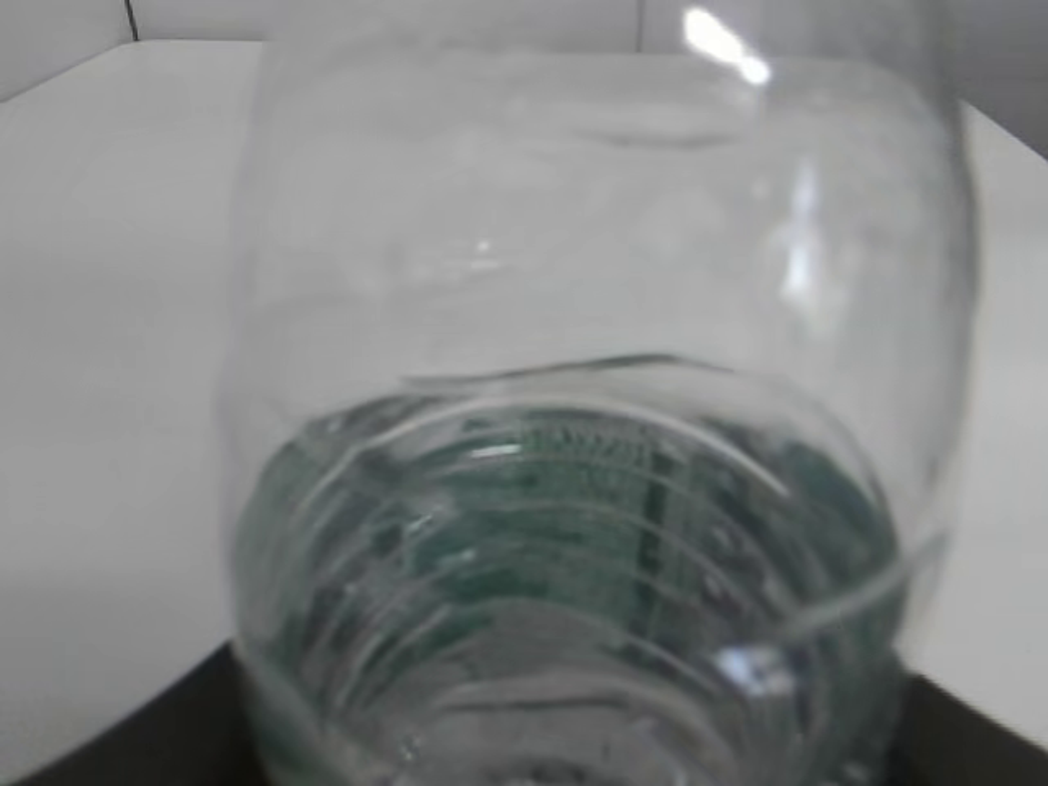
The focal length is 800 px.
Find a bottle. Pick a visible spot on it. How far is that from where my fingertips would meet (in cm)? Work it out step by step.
Where the fingertips would meet: pixel (542, 604), depth: about 12.0 cm
Bottle: pixel (590, 328), depth: about 29.4 cm
Forward = object depth - fingertip depth = 29.4 - 12.0 = 17.4 cm
Right of the fingertips: about 2.1 cm
Down from the fingertips: about -4.9 cm
Distance = sqrt(forward^2 + right^2 + down^2) = sqrt(17.4^2 + 2.1^2 + (-4.9)^2) = 18.2 cm
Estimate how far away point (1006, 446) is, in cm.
23.8
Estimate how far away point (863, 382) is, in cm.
26.9
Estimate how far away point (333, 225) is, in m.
0.353
